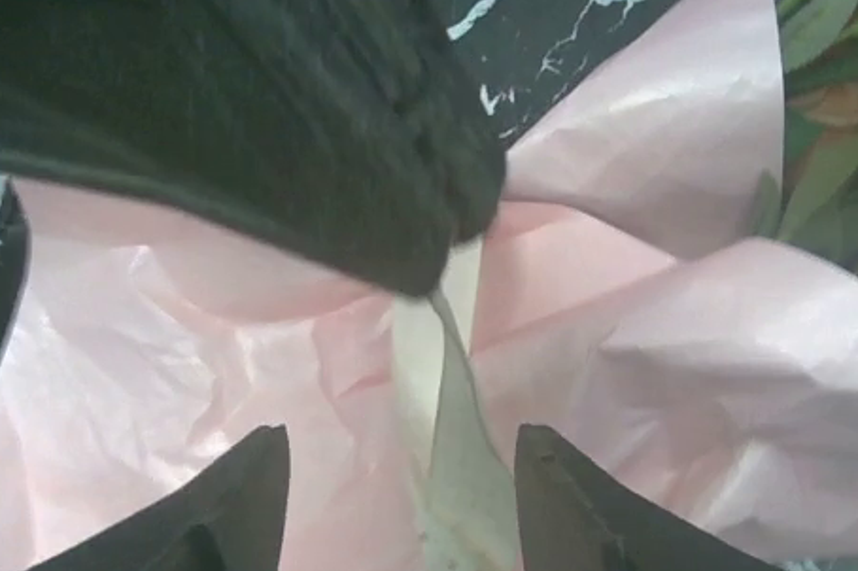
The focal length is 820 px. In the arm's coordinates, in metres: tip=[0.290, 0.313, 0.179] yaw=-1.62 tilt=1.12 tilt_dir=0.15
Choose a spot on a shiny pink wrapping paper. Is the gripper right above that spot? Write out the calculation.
Shiny pink wrapping paper: at (790, 413)
Going straight down, the gripper lands at: (477, 455)
Error right in the picture ~ 0.072 m
Error up in the picture ~ 0.011 m
Picture right, in the arm's axes = (cos(yaw), sin(yaw)) = (cos(-1.62), sin(-1.62)) = (-0.049, -0.999)
Picture up, in the arm's axes = (-sin(yaw), cos(yaw)) = (0.999, -0.049)
Move = error right * picture right + error up * picture up = 0.072 * (-0.049, -0.999) + 0.011 * (0.999, -0.049) = (0.007, -0.072) m
New position = tip + move = (0.290, 0.313) + (0.007, -0.072) = (0.297, 0.241) m
Distance to move = sqrt(0.007**2 + (-0.072)**2) = 0.072 m
Lined up (within 0.02 m)? 0.072 >= 0.02, so no
